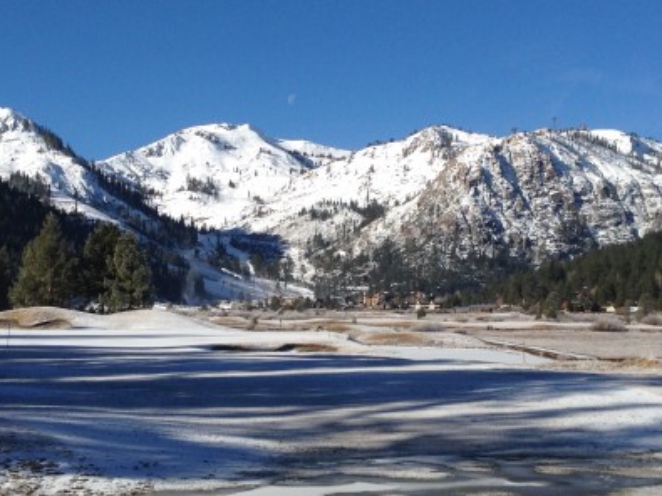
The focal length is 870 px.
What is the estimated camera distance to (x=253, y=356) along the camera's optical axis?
4491cm

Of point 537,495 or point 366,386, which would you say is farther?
point 366,386

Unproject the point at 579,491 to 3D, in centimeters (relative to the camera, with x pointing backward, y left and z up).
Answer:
(-1358, -388, -381)

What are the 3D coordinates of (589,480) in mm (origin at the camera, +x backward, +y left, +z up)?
(-14655, -4354, -3918)

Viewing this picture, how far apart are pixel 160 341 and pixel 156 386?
27.8 meters

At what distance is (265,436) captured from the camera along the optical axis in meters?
18.8

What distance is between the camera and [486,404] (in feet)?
79.2

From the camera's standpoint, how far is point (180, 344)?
172ft

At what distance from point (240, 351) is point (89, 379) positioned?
21.3 m

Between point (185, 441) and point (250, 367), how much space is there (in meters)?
19.2

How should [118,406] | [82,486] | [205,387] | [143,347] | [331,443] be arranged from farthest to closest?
[143,347] → [205,387] → [118,406] → [331,443] → [82,486]

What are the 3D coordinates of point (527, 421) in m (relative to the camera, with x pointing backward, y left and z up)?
(-21.59, -4.87, -4.31)

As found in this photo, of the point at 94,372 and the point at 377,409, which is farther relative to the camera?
the point at 94,372

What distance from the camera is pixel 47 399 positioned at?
22713mm

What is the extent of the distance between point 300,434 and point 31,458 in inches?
273

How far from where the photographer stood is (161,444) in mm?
16412

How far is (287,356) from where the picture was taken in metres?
44.5

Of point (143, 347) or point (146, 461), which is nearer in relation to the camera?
point (146, 461)

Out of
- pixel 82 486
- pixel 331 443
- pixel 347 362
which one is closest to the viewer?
pixel 82 486

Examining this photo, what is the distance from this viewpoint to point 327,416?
73.8 feet

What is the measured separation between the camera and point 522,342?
234 ft

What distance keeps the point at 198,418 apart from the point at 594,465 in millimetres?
9368

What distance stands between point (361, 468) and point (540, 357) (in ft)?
119
